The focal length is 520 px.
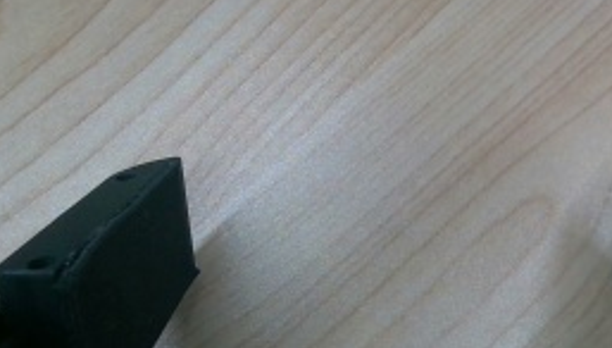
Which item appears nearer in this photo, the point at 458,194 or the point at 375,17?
the point at 458,194

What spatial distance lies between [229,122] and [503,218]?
0.205ft

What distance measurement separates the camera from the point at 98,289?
0.213ft

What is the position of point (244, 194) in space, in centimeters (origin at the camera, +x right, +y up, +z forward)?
(-1.3, -0.4, 10.9)

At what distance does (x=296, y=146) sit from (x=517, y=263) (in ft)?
0.17

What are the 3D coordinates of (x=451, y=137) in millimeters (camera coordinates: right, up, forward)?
(32, 8, 111)

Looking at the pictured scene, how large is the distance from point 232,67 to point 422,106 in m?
0.04

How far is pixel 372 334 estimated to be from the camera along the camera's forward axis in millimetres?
94

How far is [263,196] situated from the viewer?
109 mm

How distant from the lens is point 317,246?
0.10m

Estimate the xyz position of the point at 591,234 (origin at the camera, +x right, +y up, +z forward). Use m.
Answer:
(0.057, -0.012, 0.098)

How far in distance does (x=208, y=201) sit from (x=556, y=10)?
0.10 metres

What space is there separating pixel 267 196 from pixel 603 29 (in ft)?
0.30

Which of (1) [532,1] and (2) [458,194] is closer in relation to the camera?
(2) [458,194]

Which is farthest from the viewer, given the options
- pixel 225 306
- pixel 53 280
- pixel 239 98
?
pixel 239 98

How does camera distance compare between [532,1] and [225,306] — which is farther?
[532,1]

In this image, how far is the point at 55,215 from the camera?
112mm

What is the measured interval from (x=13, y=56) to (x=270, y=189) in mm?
74

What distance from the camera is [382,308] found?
0.314ft

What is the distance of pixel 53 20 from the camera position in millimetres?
136

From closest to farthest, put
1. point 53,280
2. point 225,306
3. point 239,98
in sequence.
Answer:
point 53,280
point 225,306
point 239,98

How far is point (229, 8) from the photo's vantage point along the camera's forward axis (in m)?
0.13

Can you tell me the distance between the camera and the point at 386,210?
0.343ft
